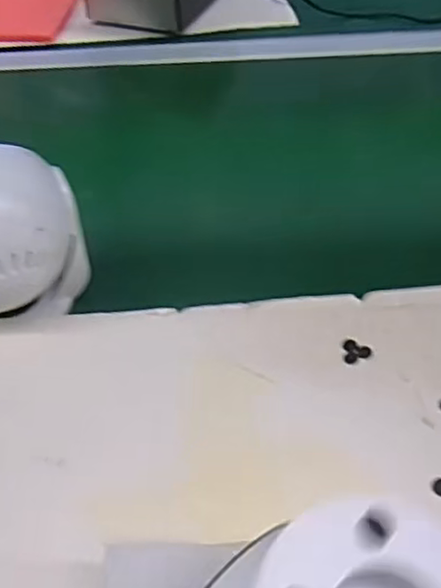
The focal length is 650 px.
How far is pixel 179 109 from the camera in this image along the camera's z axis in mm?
1144

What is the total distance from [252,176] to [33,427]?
0.929 metres

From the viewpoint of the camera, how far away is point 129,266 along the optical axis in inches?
48.45

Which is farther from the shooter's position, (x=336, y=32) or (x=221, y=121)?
(x=221, y=121)

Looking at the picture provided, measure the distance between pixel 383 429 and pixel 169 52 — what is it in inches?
21.65

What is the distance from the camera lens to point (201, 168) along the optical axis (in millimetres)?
1195

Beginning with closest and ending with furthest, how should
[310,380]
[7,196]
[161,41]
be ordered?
[7,196]
[310,380]
[161,41]

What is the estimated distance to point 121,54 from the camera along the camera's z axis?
2.480 ft

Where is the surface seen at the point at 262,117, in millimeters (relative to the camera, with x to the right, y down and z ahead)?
(77, -329, 1199)

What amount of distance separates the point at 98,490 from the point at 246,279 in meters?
0.964

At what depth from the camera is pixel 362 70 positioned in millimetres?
1234

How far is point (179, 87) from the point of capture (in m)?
1.129

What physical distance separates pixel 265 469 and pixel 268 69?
3.118 ft

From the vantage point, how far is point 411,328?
418mm

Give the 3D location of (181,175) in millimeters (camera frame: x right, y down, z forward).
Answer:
(-73, -220, 1189)

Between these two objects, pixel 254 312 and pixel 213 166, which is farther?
pixel 213 166

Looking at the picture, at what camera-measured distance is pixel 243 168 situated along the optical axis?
1.224m

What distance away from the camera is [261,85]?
1.172 meters

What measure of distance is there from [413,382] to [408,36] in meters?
0.526

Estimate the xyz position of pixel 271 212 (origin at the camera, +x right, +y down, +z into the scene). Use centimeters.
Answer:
(10.1, -16.1, 127.0)

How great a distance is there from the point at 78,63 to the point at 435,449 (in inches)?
23.55

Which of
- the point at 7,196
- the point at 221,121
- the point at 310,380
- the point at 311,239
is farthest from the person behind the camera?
the point at 311,239

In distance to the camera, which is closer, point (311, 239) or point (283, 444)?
point (283, 444)
